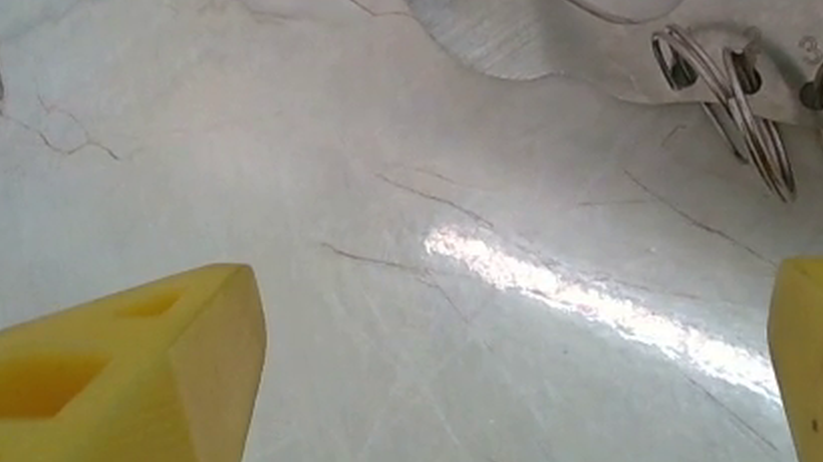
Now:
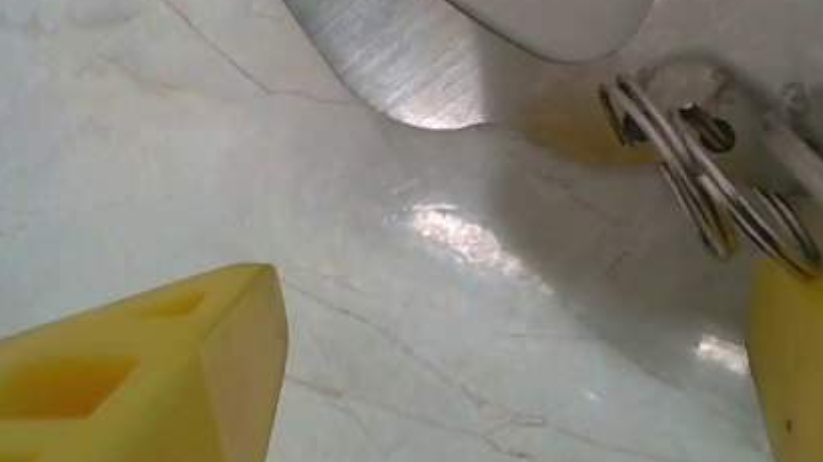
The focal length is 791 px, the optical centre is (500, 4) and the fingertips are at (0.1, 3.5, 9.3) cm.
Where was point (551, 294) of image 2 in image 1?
[614, 166]
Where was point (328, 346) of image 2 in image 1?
[418, 230]
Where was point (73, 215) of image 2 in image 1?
[187, 136]
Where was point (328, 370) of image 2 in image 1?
[417, 251]
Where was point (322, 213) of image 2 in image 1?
[415, 116]
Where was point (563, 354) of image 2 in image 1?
[624, 216]
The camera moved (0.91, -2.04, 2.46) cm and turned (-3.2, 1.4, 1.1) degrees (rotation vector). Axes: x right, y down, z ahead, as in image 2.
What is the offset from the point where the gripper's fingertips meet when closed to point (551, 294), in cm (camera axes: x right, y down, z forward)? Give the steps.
Same point in image 1: (614, 166)
Lens distortion: small
Corrected for the turn = (614, 166) rotated by (3.2, -1.4, -1.1) degrees = (596, 118)
Disparity in y = 118 - 294 = -176 px
Pixels from centre = 118 - 4 = 114 px
Depth = (focal length · move down - pixels from centre · move ahead) / disparity = (791 · (-2.04) - 114 · 2.46) / (-176) = (-1613.64 - 280.44) / (-176) = -1894.08 / (-176) = 10.8 cm
Right of the camera = (x - centre x) · depth / focal length = (551 - 500) · 10.8 / 791 = 0.7 cm
Down from the camera = (y - centre y) · depth / focal length = (294 - 4) · 10.8 / 791 = 4.0 cm
From the fingertips = (right, down, depth) - fingertips = (0.7, 4.0, 10.8) - (0.1, 3.5, 9.3) = (0.6, 0.5, 1.5) cm
Between the fingers? maybe
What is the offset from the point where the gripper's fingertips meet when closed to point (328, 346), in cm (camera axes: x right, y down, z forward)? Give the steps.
Same point in image 1: (418, 230)
Lens distortion: small
Corrected for the turn = (418, 230) rotated by (3.2, -1.4, -1.1) degrees = (404, 185)
Disparity in y = 185 - 346 = -161 px
Pixels from centre = 185 - 4 = 181 px
Depth = (focal length · move down - pixels from centre · move ahead) / disparity = (791 · (-2.04) - 181 · 2.46) / (-161) = (-1613.64 - 445.26) / (-161) = -2058.9 / (-161) = 12.8 cm
Right of the camera = (x - centre x) · depth / focal length = (328 - 500) · 12.8 / 791 = -2.8 cm
Down from the camera = (y - centre y) · depth / focal length = (346 - 4) · 12.8 / 791 = 5.5 cm
From the fingertips = (right, down, depth) - fingertips = (-2.8, 5.5, 12.8) - (0.1, 3.5, 9.3) = (-2.9, 2.0, 3.5) cm
Between the fingers? no
